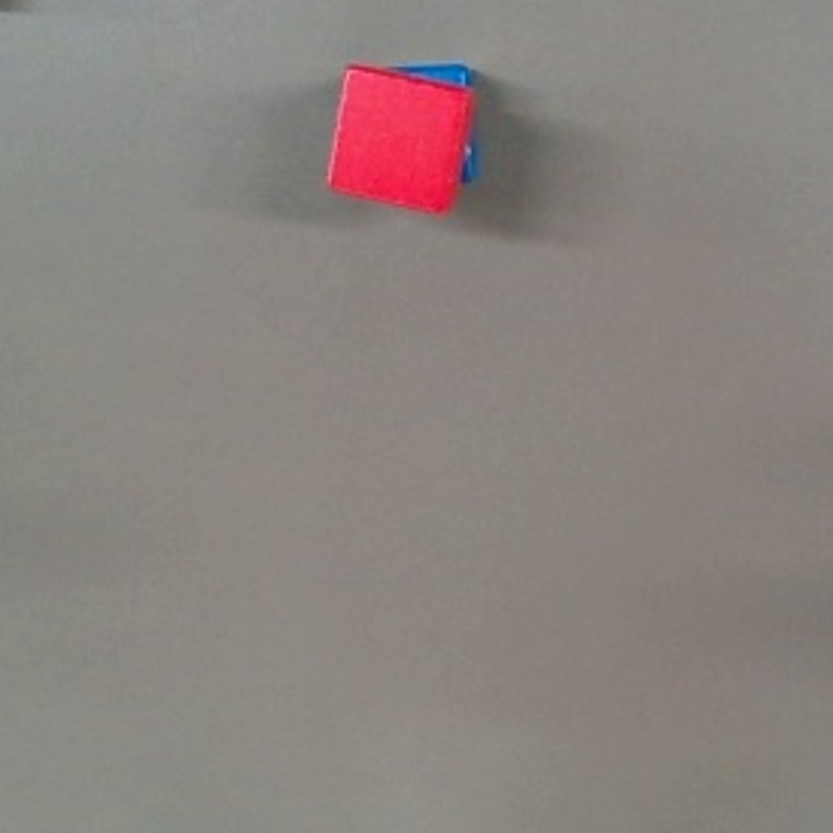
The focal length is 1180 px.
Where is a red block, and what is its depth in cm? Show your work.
Pixel: (402, 135)
Endpoints: (335, 125), (463, 151)
Size in pixels = √((463 - 335)² + (151 - 125)²) = 131 px
Real size ≈ 5.1 cm
Depth = focal length · real size / size in pixels = 1180 · 5.1 / 131 = 45.9 cm
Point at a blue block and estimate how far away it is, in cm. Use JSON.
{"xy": [448, 71], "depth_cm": 50.6}
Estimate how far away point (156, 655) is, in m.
0.64
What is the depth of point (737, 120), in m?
0.55
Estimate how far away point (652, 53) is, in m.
0.54
